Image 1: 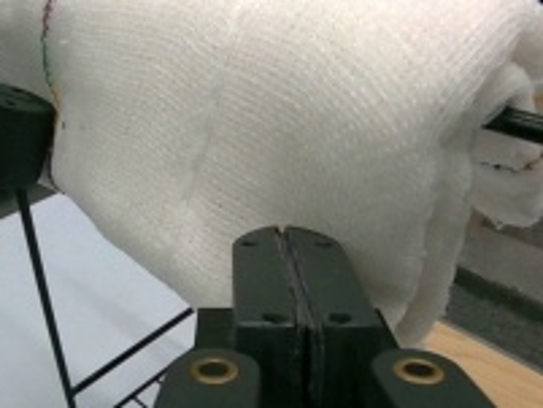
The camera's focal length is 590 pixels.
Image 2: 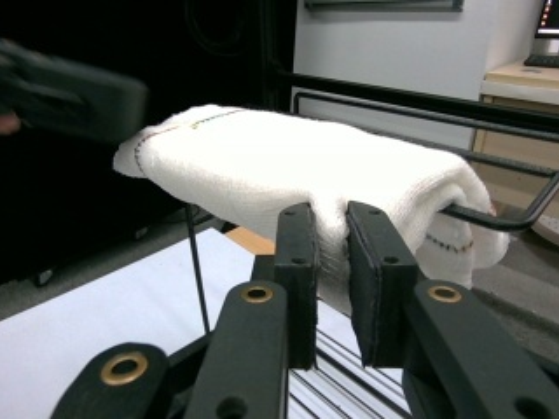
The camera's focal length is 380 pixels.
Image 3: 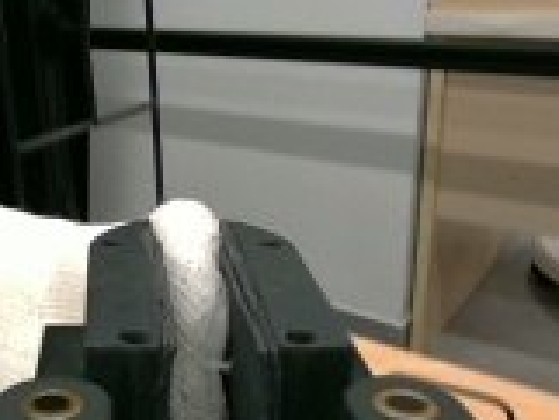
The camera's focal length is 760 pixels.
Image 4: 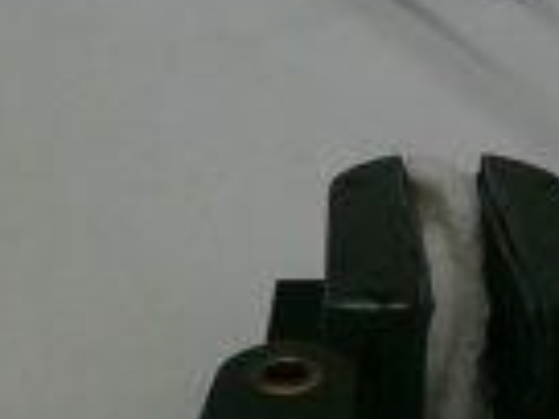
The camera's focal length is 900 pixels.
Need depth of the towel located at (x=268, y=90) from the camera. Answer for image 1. 13.0 cm
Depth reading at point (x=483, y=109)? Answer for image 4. 19.1 cm
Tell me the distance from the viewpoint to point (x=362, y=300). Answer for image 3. 168.2 cm
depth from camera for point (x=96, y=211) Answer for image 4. 17.7 cm
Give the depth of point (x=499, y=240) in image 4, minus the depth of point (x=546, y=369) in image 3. -158.0 cm
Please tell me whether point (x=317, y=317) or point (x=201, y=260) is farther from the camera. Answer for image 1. Point (x=201, y=260)
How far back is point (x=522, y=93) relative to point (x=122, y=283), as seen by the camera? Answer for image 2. 57.7 cm
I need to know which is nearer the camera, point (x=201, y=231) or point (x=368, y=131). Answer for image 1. Point (x=368, y=131)
